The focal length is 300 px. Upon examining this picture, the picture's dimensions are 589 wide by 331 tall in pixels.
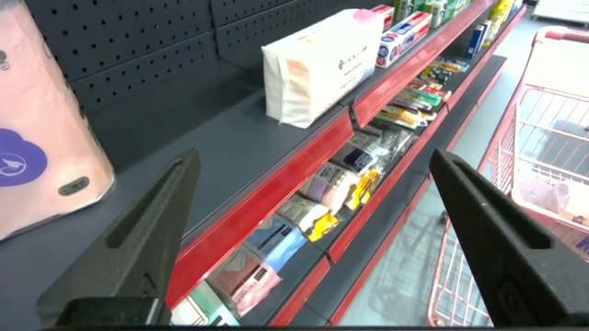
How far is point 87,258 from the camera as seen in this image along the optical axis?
74 mm

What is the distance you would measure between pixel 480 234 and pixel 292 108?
1.065 feet

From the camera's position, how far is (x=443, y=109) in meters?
1.225

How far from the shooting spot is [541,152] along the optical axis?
1.849m

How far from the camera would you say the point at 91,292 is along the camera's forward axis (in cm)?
6.6

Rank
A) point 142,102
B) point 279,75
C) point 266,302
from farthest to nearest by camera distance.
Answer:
point 266,302
point 142,102
point 279,75

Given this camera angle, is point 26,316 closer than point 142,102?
Yes

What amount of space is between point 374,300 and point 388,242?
23.8 cm

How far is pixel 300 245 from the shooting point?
758 mm

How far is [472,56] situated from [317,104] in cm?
148.9

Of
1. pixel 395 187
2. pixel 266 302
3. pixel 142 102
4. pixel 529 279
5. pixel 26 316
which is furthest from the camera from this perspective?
pixel 395 187

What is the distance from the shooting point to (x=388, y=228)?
1.268 meters

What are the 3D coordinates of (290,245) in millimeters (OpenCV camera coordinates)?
(-11, 192, 735)

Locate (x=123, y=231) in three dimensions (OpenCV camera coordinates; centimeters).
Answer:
(-4.9, 1.8, 8.5)

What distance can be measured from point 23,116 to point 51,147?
3.6 cm

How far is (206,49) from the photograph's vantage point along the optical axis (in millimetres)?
596

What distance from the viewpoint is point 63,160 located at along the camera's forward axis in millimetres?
294

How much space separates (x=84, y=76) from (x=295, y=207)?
539mm

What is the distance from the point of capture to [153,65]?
528 mm

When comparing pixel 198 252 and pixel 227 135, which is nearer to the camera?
pixel 198 252

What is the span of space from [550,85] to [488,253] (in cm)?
99.4

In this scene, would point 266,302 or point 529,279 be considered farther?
point 266,302

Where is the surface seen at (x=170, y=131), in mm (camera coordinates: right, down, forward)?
(-176, -50, 425)
